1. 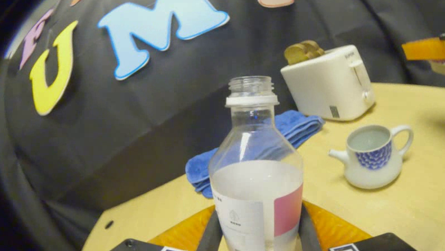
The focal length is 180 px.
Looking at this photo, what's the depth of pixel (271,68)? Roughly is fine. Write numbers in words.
Forty-five centimetres.
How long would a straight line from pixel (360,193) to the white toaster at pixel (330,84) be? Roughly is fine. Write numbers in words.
Twenty-five centimetres.
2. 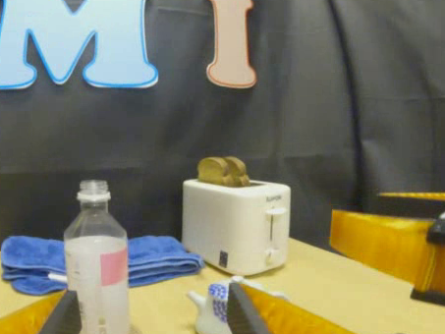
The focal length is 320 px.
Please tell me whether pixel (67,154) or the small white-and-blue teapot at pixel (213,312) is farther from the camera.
Pixel (67,154).
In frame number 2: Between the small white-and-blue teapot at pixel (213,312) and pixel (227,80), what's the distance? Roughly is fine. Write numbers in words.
Fifty-six centimetres.
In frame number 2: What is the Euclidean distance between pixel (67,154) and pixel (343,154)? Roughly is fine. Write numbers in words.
Seventy-one centimetres.
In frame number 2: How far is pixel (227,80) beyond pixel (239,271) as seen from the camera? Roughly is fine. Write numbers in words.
Eighteen centimetres.
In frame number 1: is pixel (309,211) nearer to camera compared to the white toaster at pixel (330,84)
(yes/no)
Yes.
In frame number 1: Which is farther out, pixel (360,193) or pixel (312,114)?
Pixel (312,114).
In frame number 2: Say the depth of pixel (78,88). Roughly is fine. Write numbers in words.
Fifty-four centimetres.
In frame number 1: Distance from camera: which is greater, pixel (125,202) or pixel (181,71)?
Pixel (125,202).
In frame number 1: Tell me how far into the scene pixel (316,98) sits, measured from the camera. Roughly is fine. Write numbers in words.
Thirty-seven centimetres.
